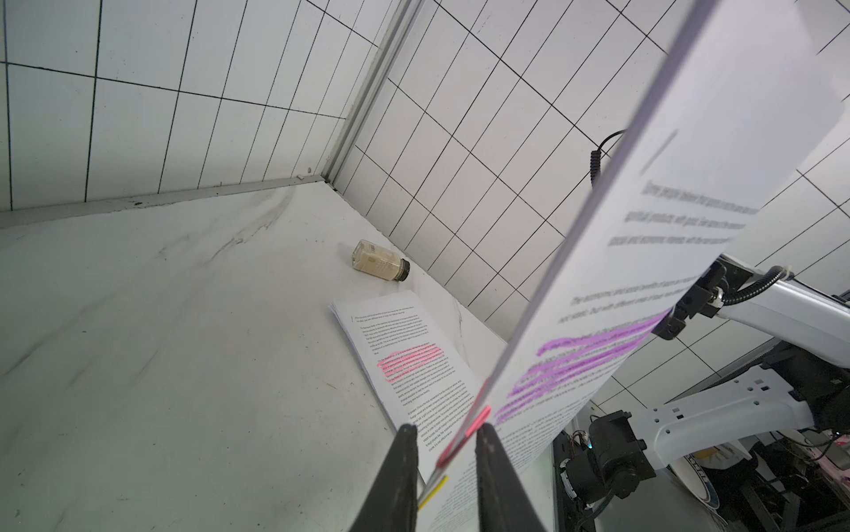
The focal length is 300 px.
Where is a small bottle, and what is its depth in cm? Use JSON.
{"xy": [381, 260], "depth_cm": 56.7}
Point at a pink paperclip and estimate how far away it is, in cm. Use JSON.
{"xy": [480, 418], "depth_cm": 9.2}
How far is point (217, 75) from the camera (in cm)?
39.4
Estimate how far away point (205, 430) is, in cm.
27.1
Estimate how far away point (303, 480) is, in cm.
29.0
